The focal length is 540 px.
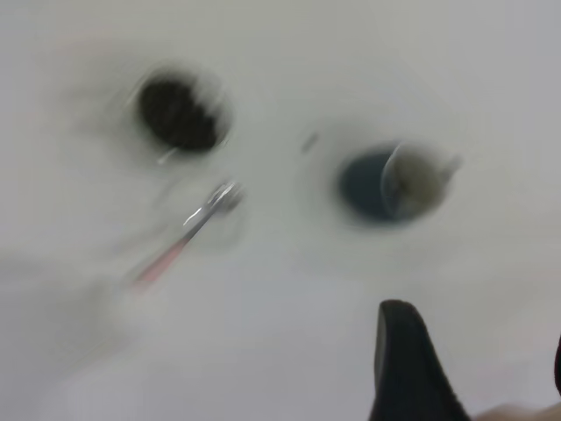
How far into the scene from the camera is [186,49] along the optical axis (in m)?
0.549

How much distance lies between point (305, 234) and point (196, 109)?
7.35 inches

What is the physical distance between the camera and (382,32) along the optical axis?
661mm

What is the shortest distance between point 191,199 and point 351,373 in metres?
0.253

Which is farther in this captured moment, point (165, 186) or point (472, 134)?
point (472, 134)

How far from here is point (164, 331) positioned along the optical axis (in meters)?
0.507

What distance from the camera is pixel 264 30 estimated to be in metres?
0.591

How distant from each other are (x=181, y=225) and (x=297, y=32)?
260mm

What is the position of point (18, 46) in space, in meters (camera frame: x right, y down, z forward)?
(-0.238, -0.152, 0.481)

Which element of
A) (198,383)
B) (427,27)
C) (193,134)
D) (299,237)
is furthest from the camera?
(427,27)

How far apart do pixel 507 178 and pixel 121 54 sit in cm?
50.2

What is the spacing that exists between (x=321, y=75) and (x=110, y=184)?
266 mm

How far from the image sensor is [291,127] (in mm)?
588

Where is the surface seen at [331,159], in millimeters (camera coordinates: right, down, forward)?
(51, -65, 605)

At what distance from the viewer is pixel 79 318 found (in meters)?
0.479

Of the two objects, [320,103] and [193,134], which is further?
[320,103]

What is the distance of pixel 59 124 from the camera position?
0.489m

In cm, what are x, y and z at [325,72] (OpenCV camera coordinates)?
(4.5, -16.6, 61.7)

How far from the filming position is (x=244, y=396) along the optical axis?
532mm

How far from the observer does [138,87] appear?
0.523 metres

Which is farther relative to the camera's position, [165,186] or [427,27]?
[427,27]

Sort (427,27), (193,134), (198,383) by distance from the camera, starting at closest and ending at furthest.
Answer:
(193,134)
(198,383)
(427,27)

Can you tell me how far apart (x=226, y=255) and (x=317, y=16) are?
0.299 m
